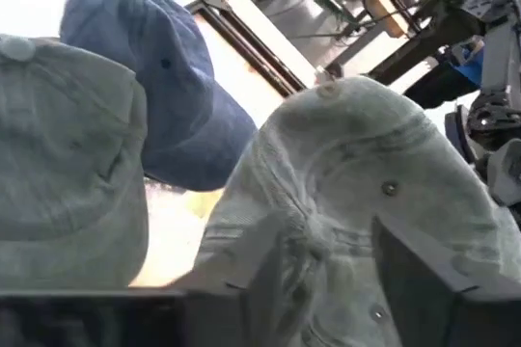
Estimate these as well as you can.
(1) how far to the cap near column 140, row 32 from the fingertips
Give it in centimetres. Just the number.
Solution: 25.7
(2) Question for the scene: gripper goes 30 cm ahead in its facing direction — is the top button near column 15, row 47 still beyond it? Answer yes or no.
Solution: no
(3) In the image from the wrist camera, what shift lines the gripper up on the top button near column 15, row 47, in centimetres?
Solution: left by 18.2; up by 6.4
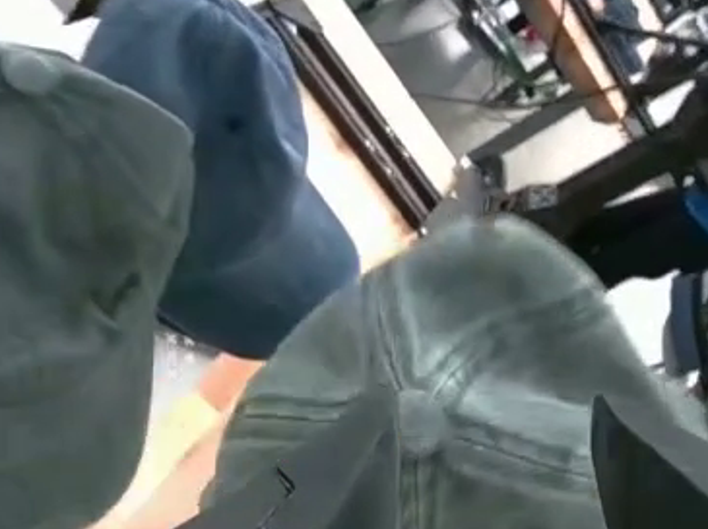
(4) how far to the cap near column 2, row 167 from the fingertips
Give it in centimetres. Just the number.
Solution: 22.3
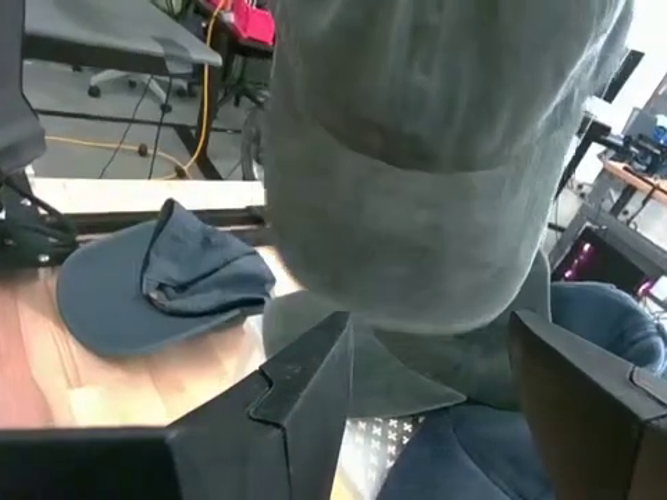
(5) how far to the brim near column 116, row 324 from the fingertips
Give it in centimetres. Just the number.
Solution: 44.8
